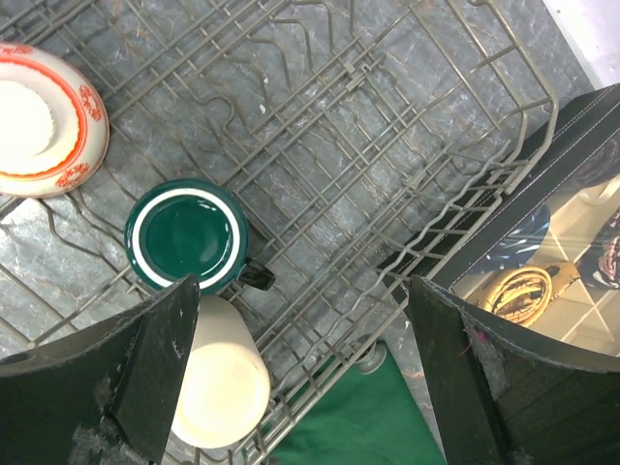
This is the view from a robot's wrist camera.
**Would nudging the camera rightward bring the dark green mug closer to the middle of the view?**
No.

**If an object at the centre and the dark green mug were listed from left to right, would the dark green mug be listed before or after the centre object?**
Before.

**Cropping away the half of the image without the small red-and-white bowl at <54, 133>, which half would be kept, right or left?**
Left.

